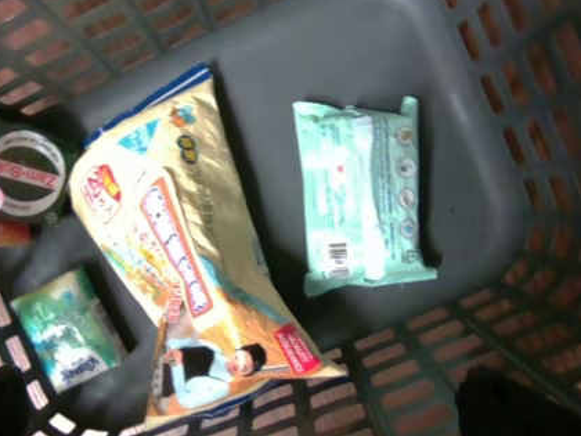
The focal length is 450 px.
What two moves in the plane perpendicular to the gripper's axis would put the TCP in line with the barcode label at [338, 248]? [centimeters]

Right 6.5cm, then down 6.4cm

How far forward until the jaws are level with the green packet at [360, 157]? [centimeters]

20.1cm

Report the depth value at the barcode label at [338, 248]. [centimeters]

29.0cm

